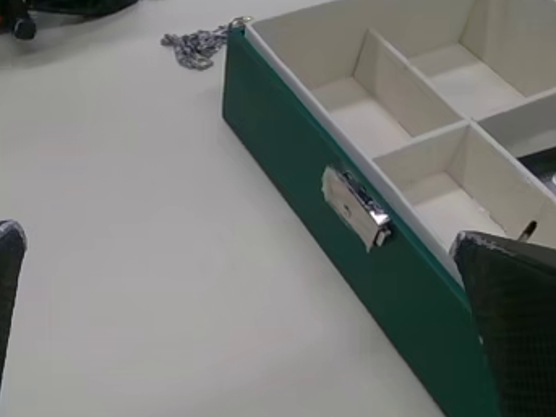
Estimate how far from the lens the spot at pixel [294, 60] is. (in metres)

0.338

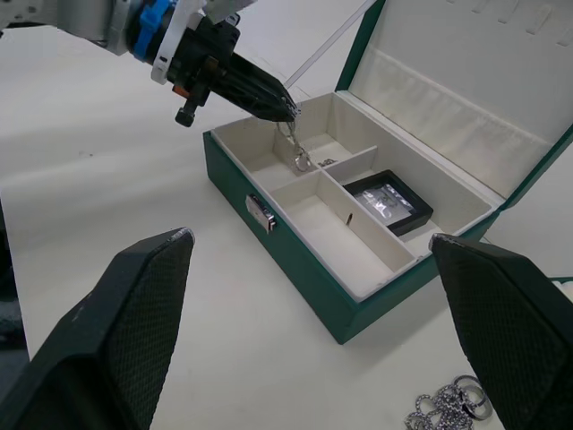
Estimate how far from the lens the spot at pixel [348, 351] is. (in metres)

0.261

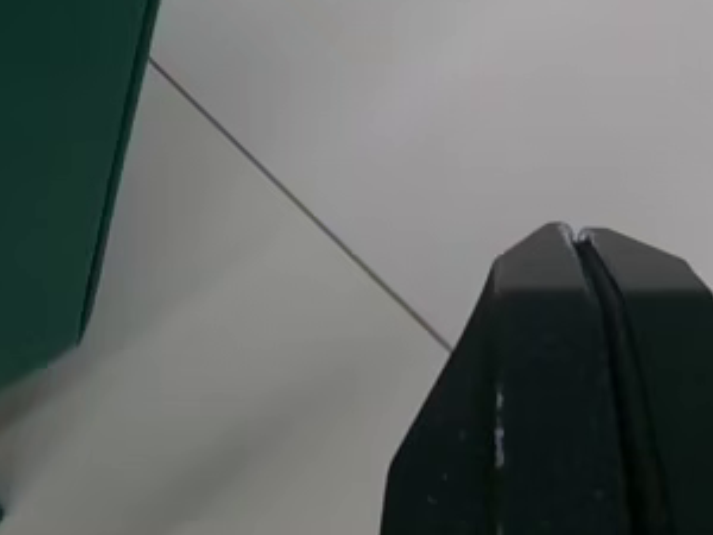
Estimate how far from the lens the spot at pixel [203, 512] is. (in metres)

0.212

